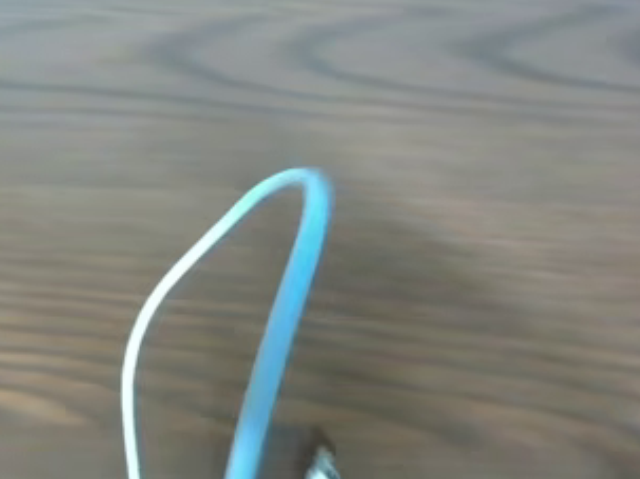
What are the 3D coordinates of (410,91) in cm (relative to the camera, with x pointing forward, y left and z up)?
(42.9, -5.1, 8.7)

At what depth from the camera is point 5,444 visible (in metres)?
0.299

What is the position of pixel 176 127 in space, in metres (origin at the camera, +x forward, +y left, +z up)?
(0.410, 0.087, 0.067)

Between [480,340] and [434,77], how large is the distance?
0.571 ft

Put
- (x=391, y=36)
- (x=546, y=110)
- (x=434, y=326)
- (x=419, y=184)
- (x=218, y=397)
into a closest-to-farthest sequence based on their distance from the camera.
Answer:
(x=218, y=397), (x=434, y=326), (x=419, y=184), (x=546, y=110), (x=391, y=36)

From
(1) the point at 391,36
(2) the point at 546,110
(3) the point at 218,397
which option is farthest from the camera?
(1) the point at 391,36

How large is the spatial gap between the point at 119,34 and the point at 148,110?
0.244ft

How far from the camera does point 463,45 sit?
451 millimetres

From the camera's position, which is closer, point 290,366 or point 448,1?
point 290,366

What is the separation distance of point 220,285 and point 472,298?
0.125 metres

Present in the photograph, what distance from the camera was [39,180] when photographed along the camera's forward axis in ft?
1.264

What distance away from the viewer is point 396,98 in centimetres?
42.6

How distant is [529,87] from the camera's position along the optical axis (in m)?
0.432

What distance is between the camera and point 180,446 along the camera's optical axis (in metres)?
0.304

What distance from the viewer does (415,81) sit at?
0.433 meters

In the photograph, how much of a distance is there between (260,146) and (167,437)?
0.585ft

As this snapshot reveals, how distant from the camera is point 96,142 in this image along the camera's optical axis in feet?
1.320

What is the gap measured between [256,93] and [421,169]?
0.362 feet

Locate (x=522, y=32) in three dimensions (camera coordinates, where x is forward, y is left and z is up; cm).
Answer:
(45.7, -12.1, 12.6)

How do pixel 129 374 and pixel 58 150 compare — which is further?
pixel 58 150

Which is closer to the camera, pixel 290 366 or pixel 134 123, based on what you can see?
pixel 290 366

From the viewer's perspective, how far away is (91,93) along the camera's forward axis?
424 millimetres

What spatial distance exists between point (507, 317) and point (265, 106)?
0.185m
